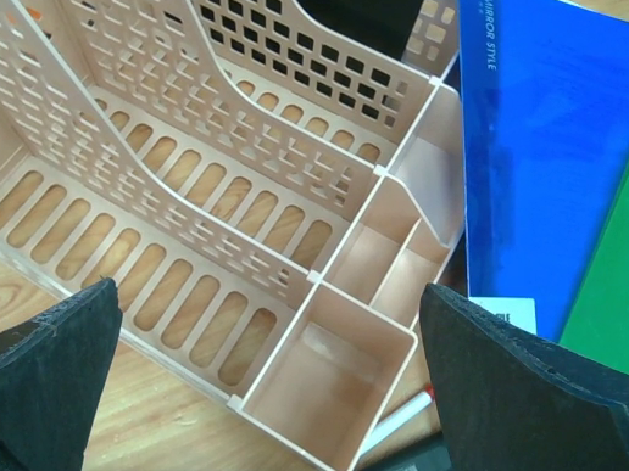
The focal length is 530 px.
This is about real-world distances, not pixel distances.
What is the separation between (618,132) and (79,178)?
0.407 metres

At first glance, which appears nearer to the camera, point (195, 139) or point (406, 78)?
point (406, 78)

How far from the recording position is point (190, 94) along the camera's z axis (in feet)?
1.199

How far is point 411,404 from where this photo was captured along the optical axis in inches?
13.78

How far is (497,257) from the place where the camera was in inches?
13.60

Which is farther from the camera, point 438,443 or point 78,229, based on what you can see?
point 78,229

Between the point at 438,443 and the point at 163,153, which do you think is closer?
the point at 438,443

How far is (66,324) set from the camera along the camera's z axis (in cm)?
10.7

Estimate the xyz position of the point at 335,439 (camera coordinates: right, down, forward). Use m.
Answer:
(0.013, 0.134, 0.346)

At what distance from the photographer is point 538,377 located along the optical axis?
0.089m

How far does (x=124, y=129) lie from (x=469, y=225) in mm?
276

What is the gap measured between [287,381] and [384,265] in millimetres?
107

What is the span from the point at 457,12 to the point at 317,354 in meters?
0.248

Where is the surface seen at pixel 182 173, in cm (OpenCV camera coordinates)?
(-10.5, -4.9, 41.2)

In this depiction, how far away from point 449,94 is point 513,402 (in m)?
0.293

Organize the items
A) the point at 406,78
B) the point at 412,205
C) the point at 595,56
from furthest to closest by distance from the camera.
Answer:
the point at 595,56 > the point at 406,78 > the point at 412,205

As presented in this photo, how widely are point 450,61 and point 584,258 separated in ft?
0.534

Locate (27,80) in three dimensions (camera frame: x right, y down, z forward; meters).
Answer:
(-0.156, -0.084, 0.273)

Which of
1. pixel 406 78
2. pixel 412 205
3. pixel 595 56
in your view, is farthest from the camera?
pixel 595 56

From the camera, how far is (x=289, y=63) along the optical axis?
41.5cm

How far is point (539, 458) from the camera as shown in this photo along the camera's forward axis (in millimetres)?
88

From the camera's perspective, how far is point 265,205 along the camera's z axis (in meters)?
0.406

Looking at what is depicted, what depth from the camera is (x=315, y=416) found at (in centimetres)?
35.0
